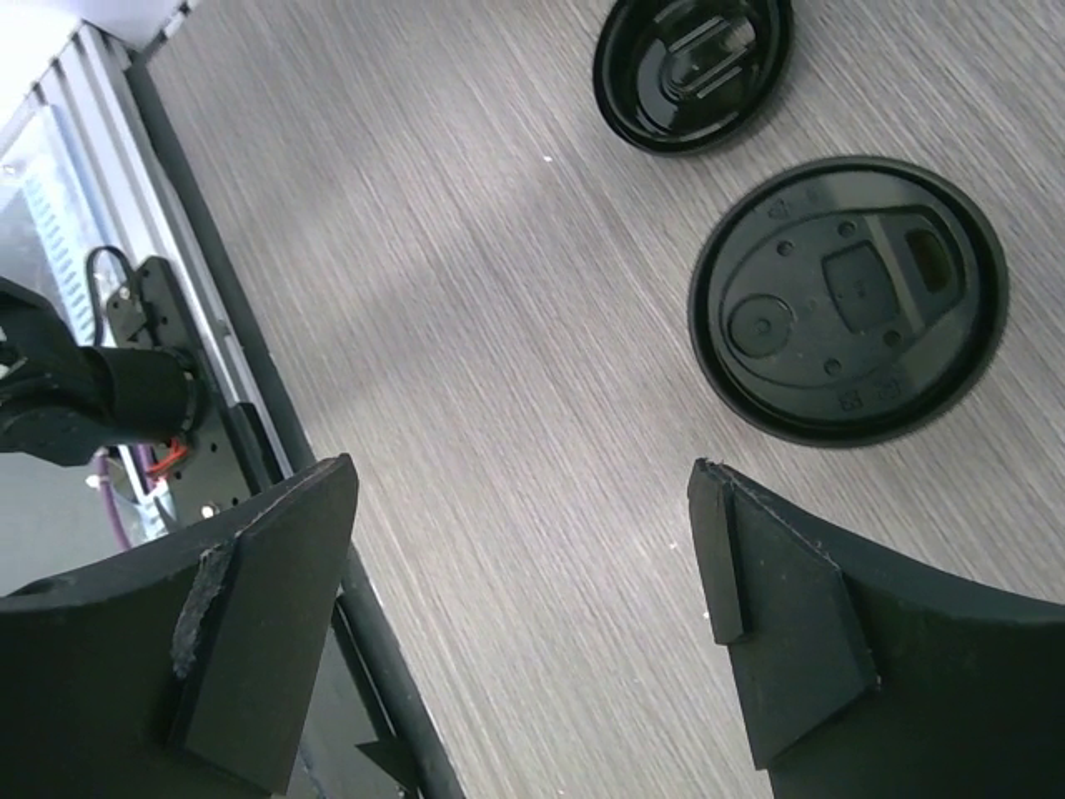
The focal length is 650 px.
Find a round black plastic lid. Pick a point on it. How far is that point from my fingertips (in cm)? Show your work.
Where the fingertips would meet: at (522, 477), depth: about 14.9 cm
Round black plastic lid: at (849, 300), depth: about 18.4 cm
Forward = object depth - fingertip depth = 18.4 - 14.9 = 3.5 cm
Right of the fingertips: about 9.2 cm
Down from the fingertips: about -4.6 cm
Straight-line distance = sqrt(forward^2 + right^2 + down^2) = sqrt(3.5^2 + 9.2^2 + (-4.6)^2) = 10.9 cm
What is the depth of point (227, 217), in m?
0.44
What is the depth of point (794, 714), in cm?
9.6
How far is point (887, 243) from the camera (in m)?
0.18
